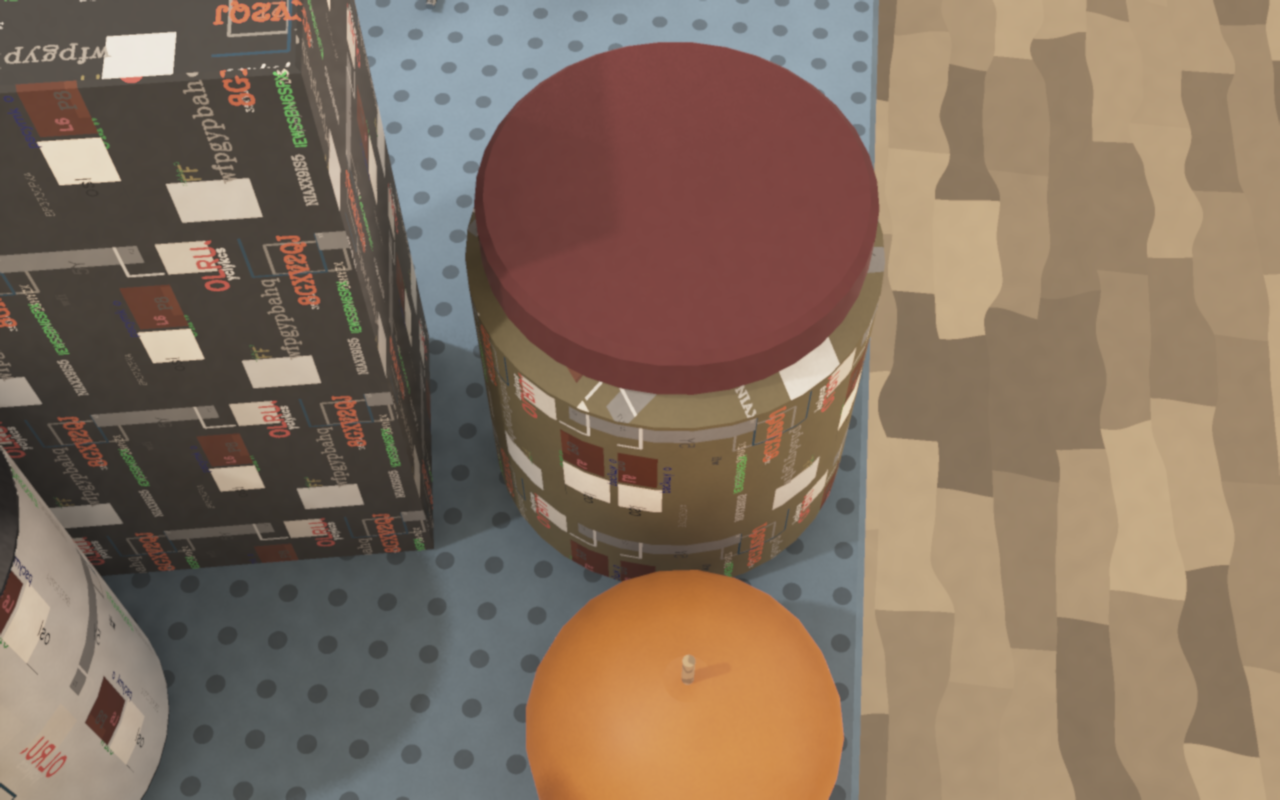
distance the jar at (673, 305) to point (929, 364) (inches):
42.5
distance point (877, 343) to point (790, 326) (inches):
42.5
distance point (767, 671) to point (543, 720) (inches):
1.9
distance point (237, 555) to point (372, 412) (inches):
3.1
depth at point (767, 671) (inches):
12.1
